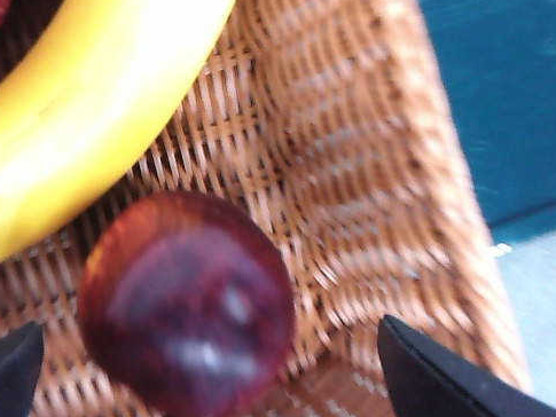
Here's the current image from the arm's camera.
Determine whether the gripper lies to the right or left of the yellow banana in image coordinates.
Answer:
right
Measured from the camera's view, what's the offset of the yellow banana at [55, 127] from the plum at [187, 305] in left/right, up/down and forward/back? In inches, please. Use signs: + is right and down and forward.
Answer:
[-1.4, -1.7, 0.5]
